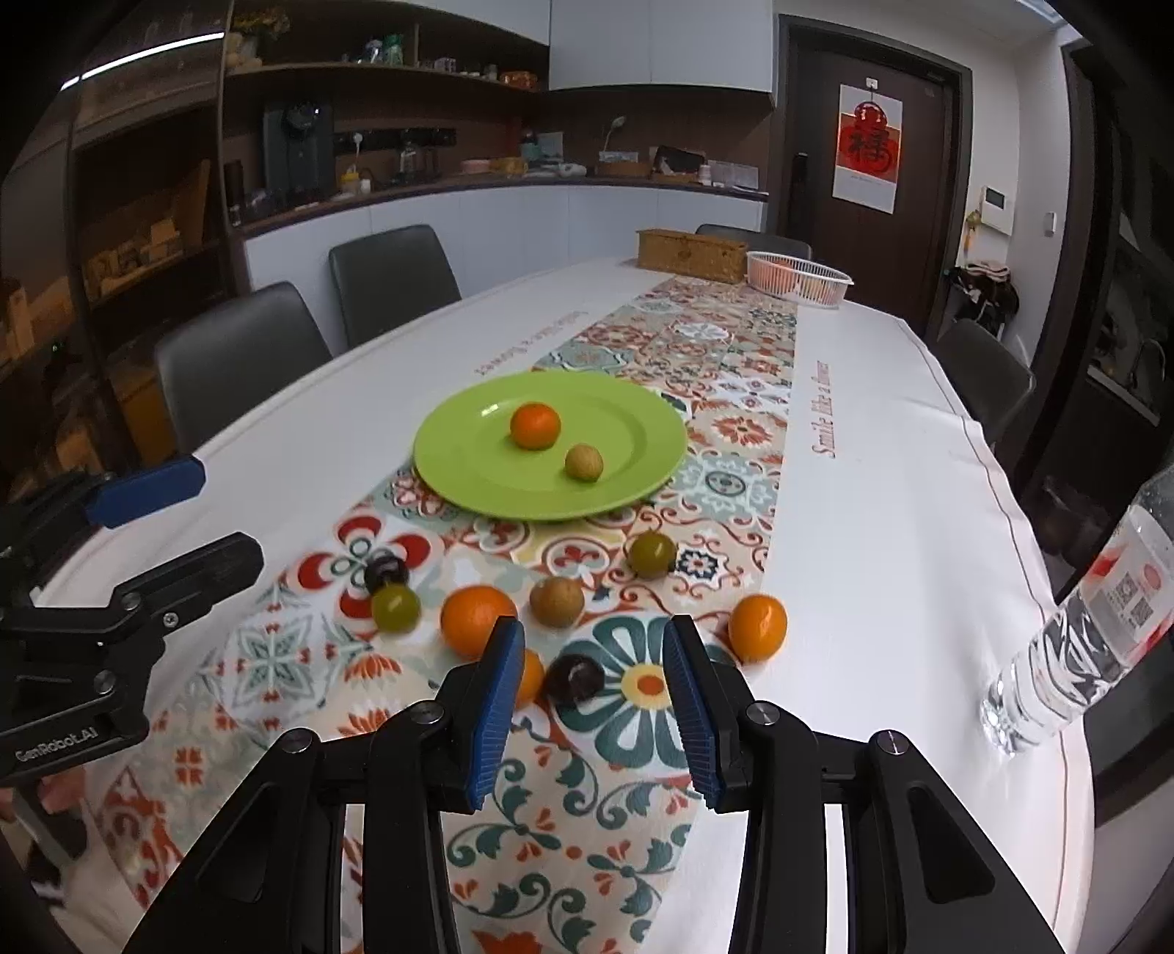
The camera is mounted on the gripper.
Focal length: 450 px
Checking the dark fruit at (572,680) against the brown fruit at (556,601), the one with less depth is the dark fruit.
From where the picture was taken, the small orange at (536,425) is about 34.8 centimeters away.
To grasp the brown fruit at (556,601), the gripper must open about 2.9 centimeters.
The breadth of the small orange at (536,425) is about 4.0 centimeters.
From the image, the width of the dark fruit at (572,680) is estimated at 2.8 centimeters.
